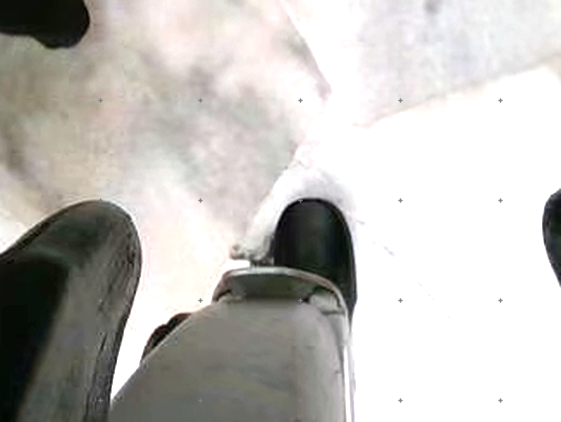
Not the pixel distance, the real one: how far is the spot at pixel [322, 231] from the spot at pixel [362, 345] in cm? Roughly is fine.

approx. 11 cm

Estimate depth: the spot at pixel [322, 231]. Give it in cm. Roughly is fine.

approx. 59 cm

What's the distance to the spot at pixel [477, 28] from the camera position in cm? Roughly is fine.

approx. 61 cm

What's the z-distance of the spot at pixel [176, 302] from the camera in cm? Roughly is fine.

approx. 64 cm

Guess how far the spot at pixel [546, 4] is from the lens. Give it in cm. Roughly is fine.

approx. 60 cm

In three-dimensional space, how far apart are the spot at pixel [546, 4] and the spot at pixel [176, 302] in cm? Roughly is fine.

approx. 42 cm

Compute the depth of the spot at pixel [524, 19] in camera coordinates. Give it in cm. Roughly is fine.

approx. 60 cm

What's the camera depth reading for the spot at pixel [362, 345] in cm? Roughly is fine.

approx. 63 cm

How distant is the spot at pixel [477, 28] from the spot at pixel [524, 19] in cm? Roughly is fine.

approx. 4 cm

